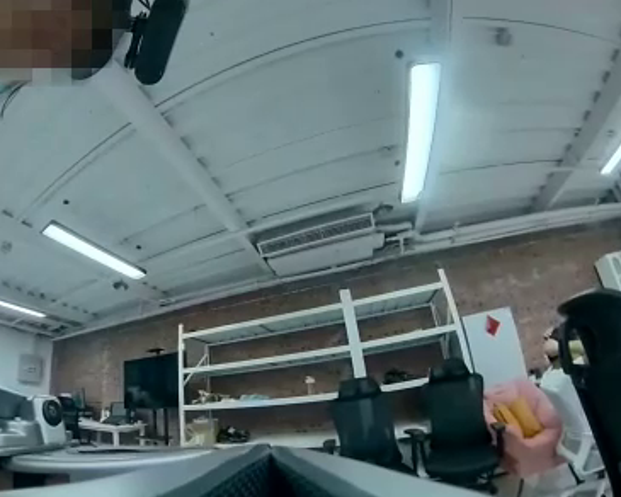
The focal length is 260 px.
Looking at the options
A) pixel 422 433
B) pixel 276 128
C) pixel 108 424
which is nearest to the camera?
pixel 422 433

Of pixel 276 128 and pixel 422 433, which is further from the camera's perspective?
pixel 276 128

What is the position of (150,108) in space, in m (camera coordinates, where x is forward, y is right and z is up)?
(1.413, -0.958, 0.945)

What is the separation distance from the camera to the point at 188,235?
2614mm

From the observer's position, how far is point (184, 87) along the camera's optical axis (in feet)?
4.67

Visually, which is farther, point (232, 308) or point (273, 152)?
point (232, 308)

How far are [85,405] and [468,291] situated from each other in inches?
237.59

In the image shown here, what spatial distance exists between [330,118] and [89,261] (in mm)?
3046

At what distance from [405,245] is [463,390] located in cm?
171.8

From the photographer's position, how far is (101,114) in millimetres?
1339

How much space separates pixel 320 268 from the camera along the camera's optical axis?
313.9 centimetres

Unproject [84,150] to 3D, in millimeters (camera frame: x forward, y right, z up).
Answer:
(1477, -1598, 824)

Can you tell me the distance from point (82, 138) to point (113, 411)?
344.1 cm

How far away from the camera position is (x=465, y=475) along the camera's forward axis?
41.83 inches

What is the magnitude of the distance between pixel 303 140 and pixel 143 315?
3.42m

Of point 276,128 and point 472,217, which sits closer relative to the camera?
point 276,128

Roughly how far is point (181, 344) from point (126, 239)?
132.5cm

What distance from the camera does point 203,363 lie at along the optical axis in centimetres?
283.2

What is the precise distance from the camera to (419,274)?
2999mm

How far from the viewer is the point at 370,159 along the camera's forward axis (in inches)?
89.54

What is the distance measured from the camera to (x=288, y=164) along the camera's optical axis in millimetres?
2164

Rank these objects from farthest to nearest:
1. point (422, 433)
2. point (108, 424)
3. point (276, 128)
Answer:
point (108, 424)
point (276, 128)
point (422, 433)

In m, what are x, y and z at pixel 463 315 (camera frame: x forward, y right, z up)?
(2.660, 1.727, -0.671)
